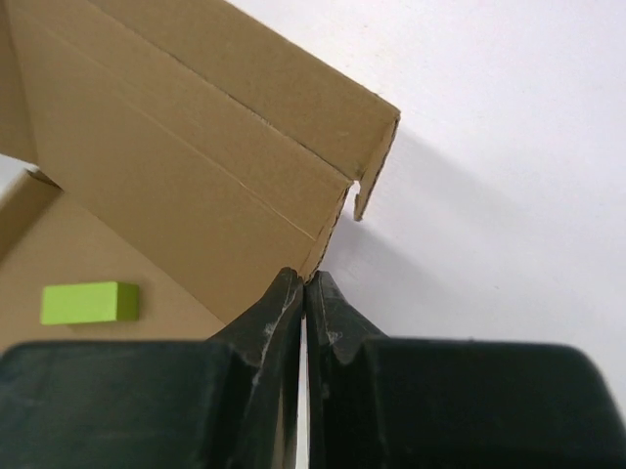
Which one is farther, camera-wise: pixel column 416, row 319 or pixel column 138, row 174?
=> pixel column 416, row 319
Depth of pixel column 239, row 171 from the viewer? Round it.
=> around 16 cm
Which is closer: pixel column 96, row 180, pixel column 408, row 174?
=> pixel column 96, row 180
